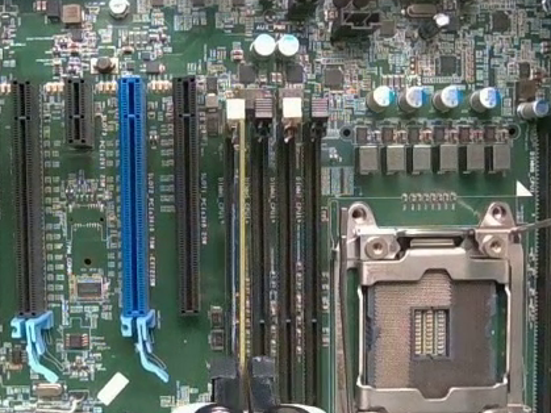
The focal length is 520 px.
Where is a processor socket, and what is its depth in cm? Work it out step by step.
Pixel: (434, 312)
Edge pixels: (345, 330), (524, 327)
Size in the image = √((524 − 345)² + (330 − 327)²) = 179 px
Physical size ≈ 7.3 cm
Depth = focal length × physical size / size in the image = 520 × 7.3 / 179 = 21.2 cm
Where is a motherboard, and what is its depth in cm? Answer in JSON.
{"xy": [188, 170], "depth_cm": 20.1}
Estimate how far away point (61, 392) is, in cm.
20.6
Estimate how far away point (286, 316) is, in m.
0.205
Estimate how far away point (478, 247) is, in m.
0.204
